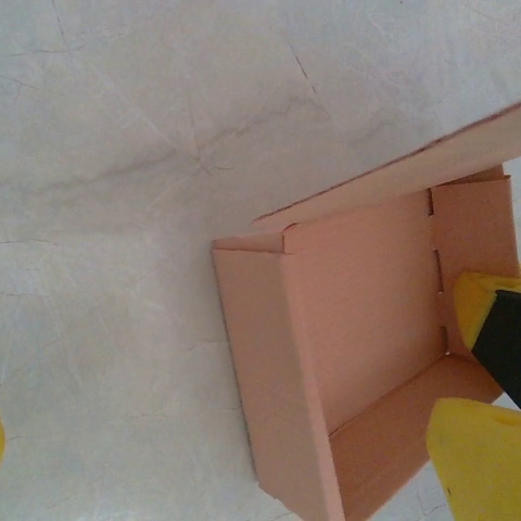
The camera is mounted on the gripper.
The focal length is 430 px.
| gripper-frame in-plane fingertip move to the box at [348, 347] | right by 0.06 m; down by 0.05 m |
